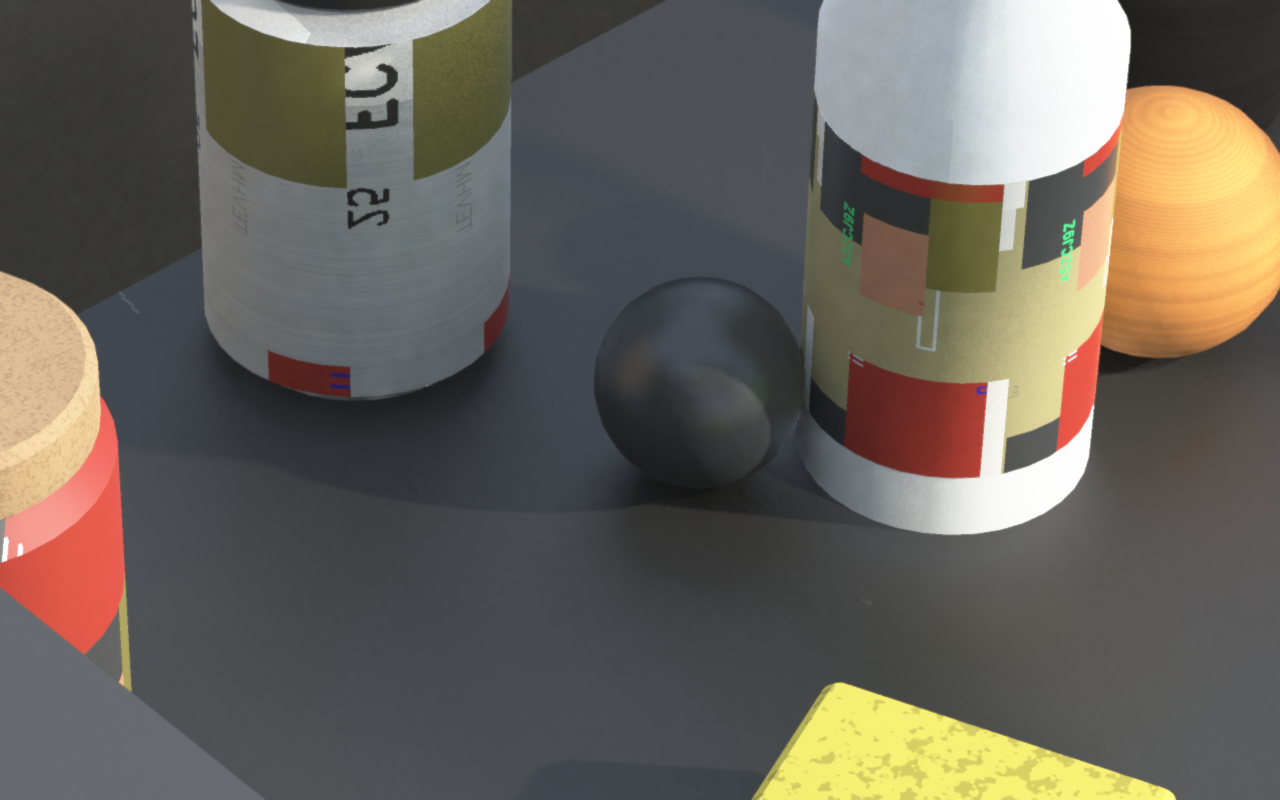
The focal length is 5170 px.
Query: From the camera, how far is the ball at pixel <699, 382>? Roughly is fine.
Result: approximately 1024 mm
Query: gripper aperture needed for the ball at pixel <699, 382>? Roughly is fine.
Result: approximately 42 mm
